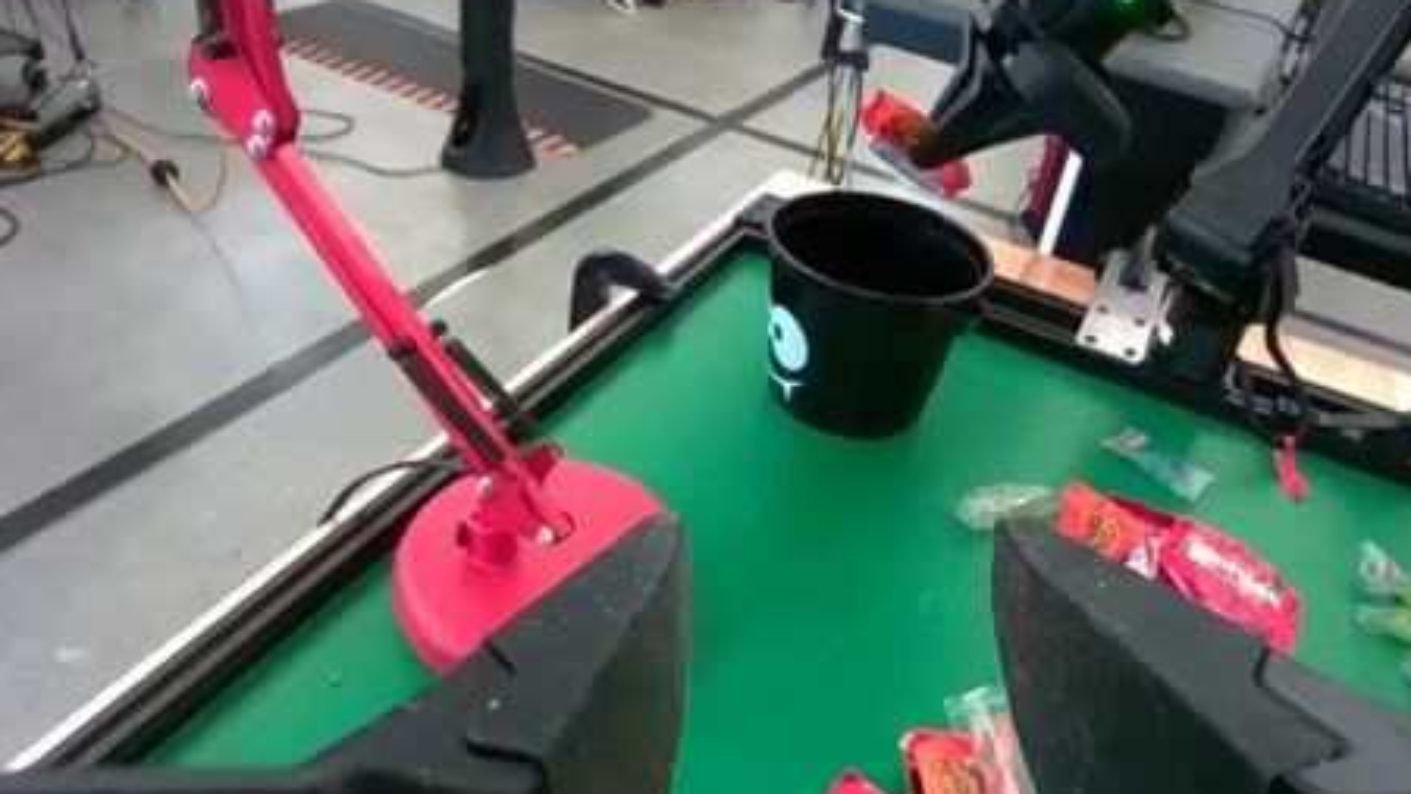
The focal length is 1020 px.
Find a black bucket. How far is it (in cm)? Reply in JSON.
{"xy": [879, 265], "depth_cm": 72.1}
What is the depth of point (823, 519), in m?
0.599
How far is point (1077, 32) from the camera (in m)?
0.508
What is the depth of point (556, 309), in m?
2.286
